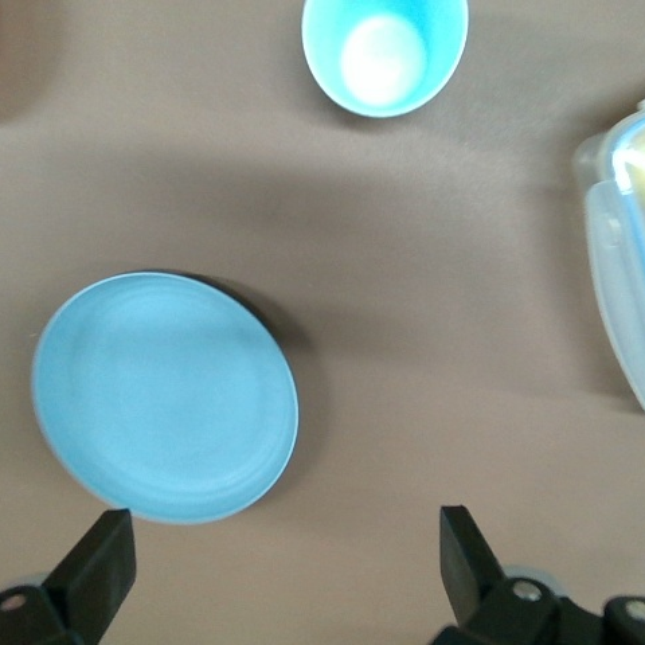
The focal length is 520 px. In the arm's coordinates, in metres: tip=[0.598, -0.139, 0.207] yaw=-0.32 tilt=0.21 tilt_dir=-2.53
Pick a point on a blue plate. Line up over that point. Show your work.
Blue plate: at (165, 395)
Going straight down, the gripper lands at: (343, 323)
Gap right in the image ≈ -0.133 m
Gap up in the image ≈ -0.059 m
Image right, in the arm's axes = (cos(yaw), sin(yaw)) = (cos(-0.32), sin(-0.32)) = (0.949, -0.315)
Image up, in the arm's axes = (-sin(yaw), cos(yaw)) = (0.315, 0.949)
Move = gap right * image right + gap up * image up = -0.133 * (0.949, -0.315) + (-0.059) * (0.315, 0.949) = (-0.145, -0.014) m
Goal = tip + move = (0.598, -0.139) + (-0.145, -0.014) = (0.453, -0.153) m
Length of the move = sqrt((-0.145)^2 + (-0.014)^2) = 0.146 m
Lined up already (within 0.02 m)? 0.146 >= 0.02, so no
